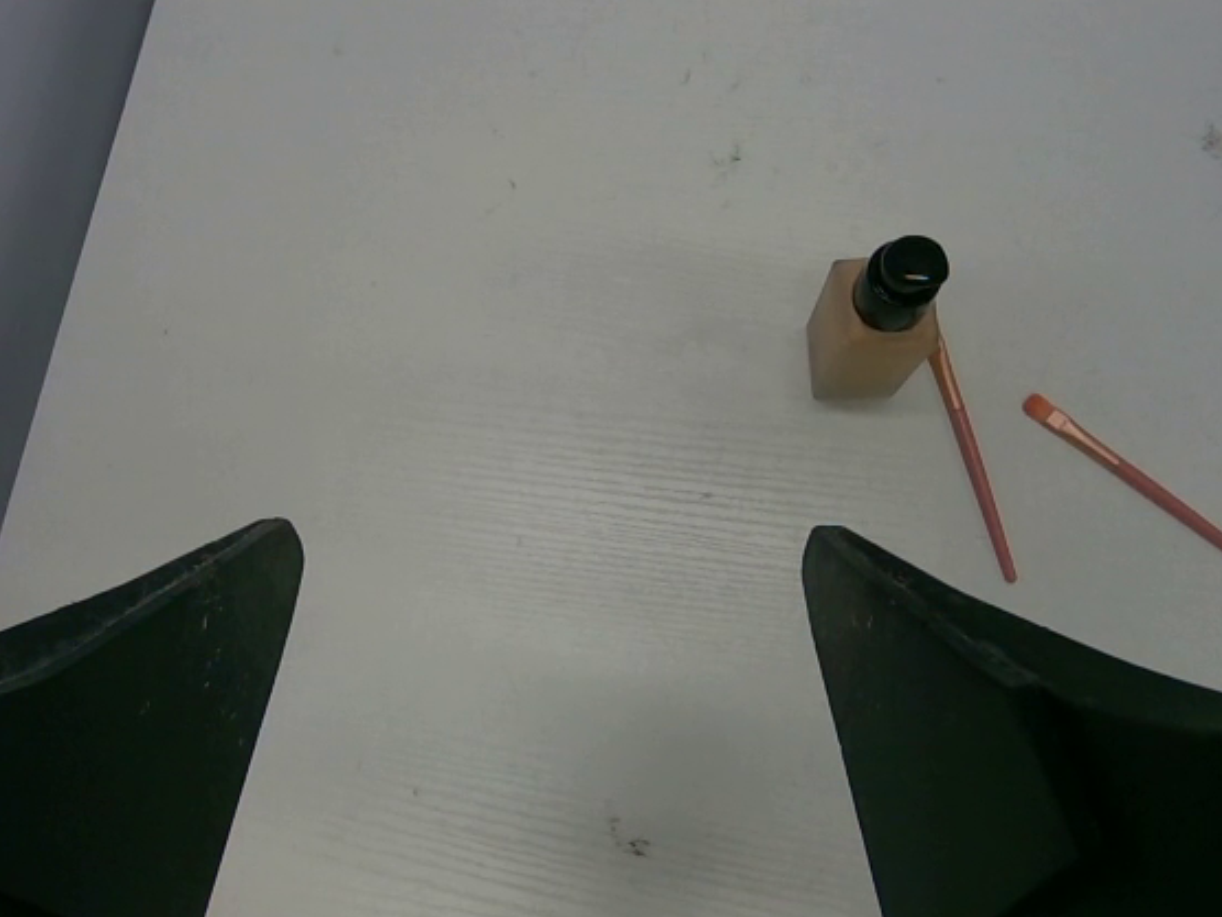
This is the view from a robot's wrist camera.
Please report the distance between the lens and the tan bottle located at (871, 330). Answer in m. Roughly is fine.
0.27 m

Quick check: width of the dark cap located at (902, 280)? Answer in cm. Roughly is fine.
2 cm

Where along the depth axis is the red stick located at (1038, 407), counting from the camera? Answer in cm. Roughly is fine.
32 cm

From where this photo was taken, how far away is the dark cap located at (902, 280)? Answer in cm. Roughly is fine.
24 cm

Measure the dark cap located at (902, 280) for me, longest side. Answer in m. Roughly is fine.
0.03 m

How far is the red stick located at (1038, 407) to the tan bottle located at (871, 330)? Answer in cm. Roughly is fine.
10 cm

